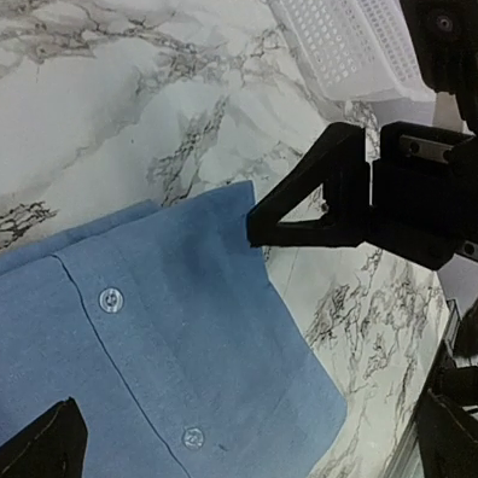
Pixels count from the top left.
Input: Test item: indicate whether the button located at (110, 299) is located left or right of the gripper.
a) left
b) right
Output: a)
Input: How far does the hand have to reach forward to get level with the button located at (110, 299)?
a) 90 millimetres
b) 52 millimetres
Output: a)
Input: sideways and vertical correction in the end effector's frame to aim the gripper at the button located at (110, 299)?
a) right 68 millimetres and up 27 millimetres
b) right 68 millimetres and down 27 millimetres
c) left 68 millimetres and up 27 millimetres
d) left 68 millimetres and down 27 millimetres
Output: d)
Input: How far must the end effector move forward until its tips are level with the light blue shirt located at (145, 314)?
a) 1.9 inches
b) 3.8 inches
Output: b)
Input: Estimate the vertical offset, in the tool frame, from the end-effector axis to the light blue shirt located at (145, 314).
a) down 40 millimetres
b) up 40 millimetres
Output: a)
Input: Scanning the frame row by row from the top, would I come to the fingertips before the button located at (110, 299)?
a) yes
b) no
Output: b)
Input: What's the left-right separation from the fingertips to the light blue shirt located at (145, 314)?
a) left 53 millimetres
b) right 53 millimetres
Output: a)
